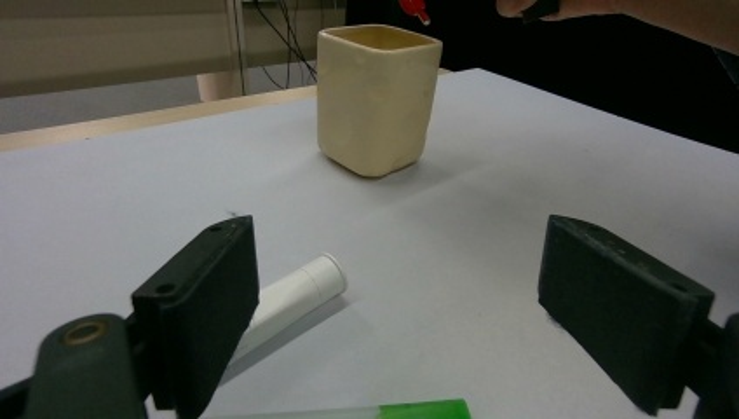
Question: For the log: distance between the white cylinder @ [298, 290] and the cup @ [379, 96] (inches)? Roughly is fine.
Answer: approximately 6 inches

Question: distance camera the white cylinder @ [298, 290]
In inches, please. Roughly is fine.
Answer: approximately 8 inches

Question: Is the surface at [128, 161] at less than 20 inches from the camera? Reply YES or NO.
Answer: YES

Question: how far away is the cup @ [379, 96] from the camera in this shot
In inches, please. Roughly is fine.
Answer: approximately 11 inches

